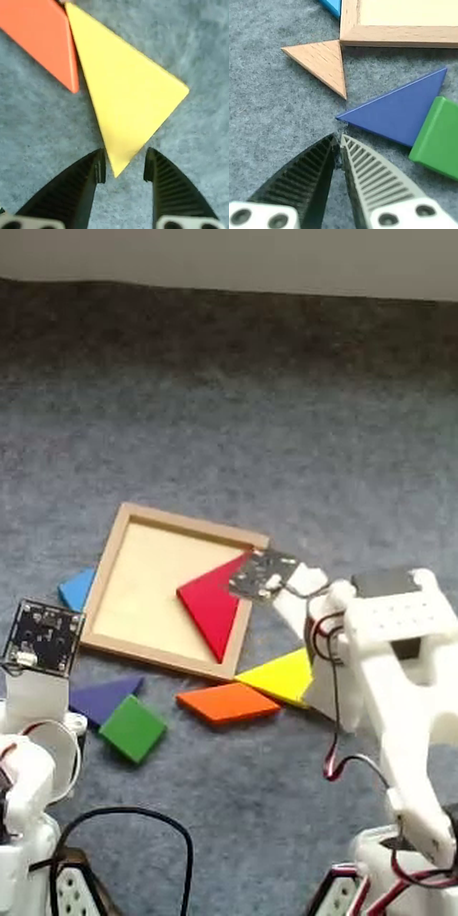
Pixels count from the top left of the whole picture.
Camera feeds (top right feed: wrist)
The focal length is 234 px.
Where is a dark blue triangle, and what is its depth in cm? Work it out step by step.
Position in the image: (399, 109)
Opposite edges: (390, 91), (413, 142)
Apparent span = sqrt((413 - 390)^2 + (142 - 91)^2) = 56 px
Actual span: about 3.0 cm
Depth = focal length * actual span / apparent span = 234 * 3.0 / 56 = 12.5 cm
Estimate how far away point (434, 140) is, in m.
0.117
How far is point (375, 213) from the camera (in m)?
0.071
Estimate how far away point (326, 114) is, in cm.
13.9
